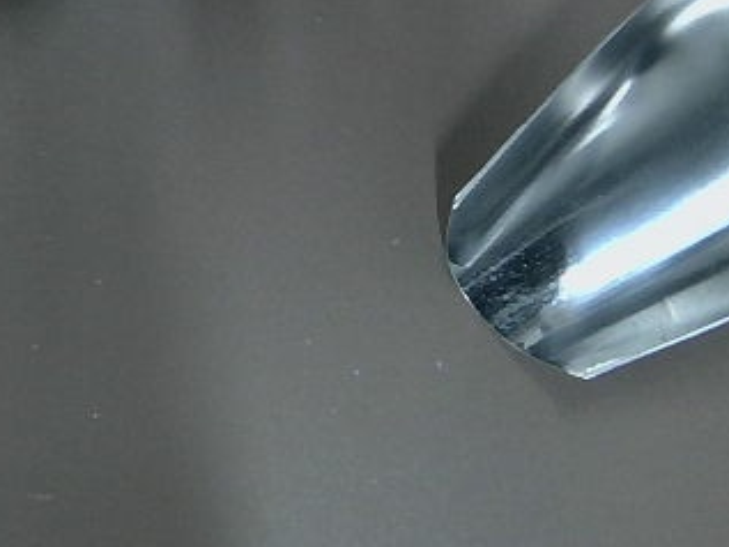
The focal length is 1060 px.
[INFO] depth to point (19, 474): 0.346 meters
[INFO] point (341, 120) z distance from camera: 0.345 meters
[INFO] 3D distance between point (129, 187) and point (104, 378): 0.063 meters
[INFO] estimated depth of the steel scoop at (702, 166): 0.329 meters
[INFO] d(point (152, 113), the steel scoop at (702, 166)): 0.170 meters
